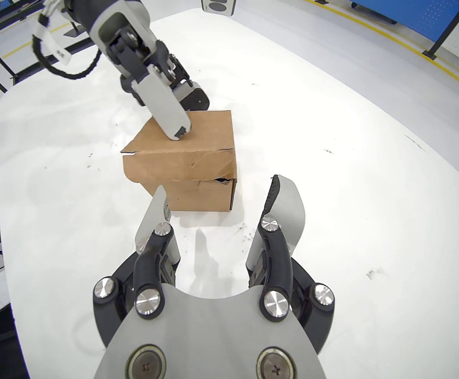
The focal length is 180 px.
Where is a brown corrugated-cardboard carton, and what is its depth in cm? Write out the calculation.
Location: (195, 169)
Edges: (123, 164), (235, 160)
Apparent span = √((235 - 123)² + (164 - 160)²) = 112 px
Actual span ≈ 8.6 cm
Depth = focal length × actual span / apparent span = 180 × 8.6 / 112 = 13.8 cm
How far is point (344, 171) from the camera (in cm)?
22.6
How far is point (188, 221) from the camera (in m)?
0.207
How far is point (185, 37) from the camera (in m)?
0.395
